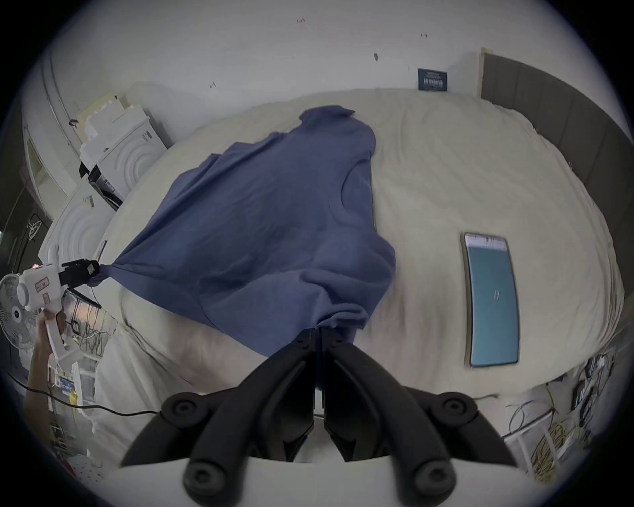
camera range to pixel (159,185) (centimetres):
54.3
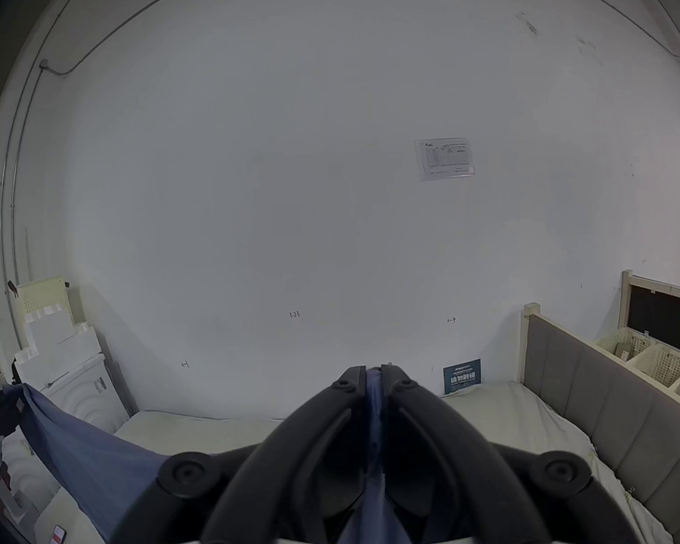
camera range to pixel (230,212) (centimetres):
95.6
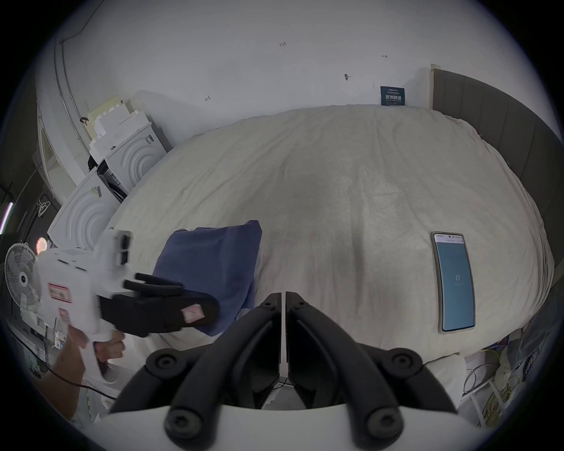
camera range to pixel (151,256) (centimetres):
34.4
